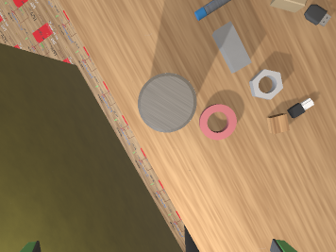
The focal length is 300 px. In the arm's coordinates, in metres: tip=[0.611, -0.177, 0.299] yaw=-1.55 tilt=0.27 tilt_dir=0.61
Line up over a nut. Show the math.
Nut: at (274, 87)
Spot straight below the gripper: (171, 134)
Gap right in the image: about 0.149 m
Gap up in the image: about 0.071 m
Image right, in the arm's axes = (cos(yaw), sin(yaw)) = (cos(-1.55), sin(-1.55)) = (0.021, -1.000)
Image up, in the arm's axes = (-sin(yaw), cos(yaw)) = (1.000, 0.021)
Move = gap right * image right + gap up * image up = 0.149 * (0.021, -1.000) + 0.071 * (1.000, 0.021) = (0.074, -0.148) m
Target = tip + move = (0.611, -0.177) + (0.074, -0.148) = (0.685, -0.325) m
Length of the move = sqrt(0.074^2 + (-0.148)^2) = 0.165 m
Lined up to begin with (within 0.02 m)? 0.165 >= 0.02, so no
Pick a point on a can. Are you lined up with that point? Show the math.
Can: at (167, 102)
Spot straight below the gripper: (171, 134)
Gap right in the image: about -0.003 m
Gap up in the image: about 0.053 m
Image right, in the arm's axes = (cos(yaw), sin(yaw)) = (cos(-1.55), sin(-1.55)) = (0.021, -1.000)
Image up, in the arm's axes = (-sin(yaw), cos(yaw)) = (1.000, 0.021)
Move = gap right * image right + gap up * image up = -0.003 * (0.021, -1.000) + 0.053 * (1.000, 0.021) = (0.053, 0.004) m
Target = tip + move = (0.611, -0.177) + (0.053, 0.004) = (0.664, -0.173) m
Length of the move = sqrt(0.053^2 + 0.004^2) = 0.053 m
Lined up (within 0.02 m)? 0.053 >= 0.02, so no
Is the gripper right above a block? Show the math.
Block: at (231, 47)
Spot straight below the gripper: (171, 134)
Gap right in the image: about 0.083 m
Gap up in the image: about 0.125 m
Image right, in the arm's axes = (cos(yaw), sin(yaw)) = (cos(-1.55), sin(-1.55)) = (0.021, -1.000)
Image up, in the arm's axes = (-sin(yaw), cos(yaw)) = (1.000, 0.021)
Move = gap right * image right + gap up * image up = 0.083 * (0.021, -1.000) + 0.125 * (1.000, 0.021) = (0.127, -0.080) m
Target = tip + move = (0.611, -0.177) + (0.127, -0.080) = (0.738, -0.257) m
Length of the move = sqrt(0.127^2 + (-0.080)^2) = 0.150 m
Lined up (within 0.02 m)? 0.150 >= 0.02, so no
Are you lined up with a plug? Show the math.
Plug: at (300, 108)
Spot straight below the gripper: (171, 134)
Gap right in the image: about 0.188 m
Gap up in the image: about 0.040 m
Image right, in the arm's axes = (cos(yaw), sin(yaw)) = (cos(-1.55), sin(-1.55)) = (0.021, -1.000)
Image up, in the arm's axes = (-sin(yaw), cos(yaw)) = (1.000, 0.021)
Move = gap right * image right + gap up * image up = 0.188 * (0.021, -1.000) + 0.040 * (1.000, 0.021) = (0.044, -0.187) m
Target = tip + move = (0.611, -0.177) + (0.044, -0.187) = (0.655, -0.364) m
Length of the move = sqrt(0.044^2 + (-0.187)^2) = 0.192 m
Lined up (within 0.02 m)? 0.192 >= 0.02, so no
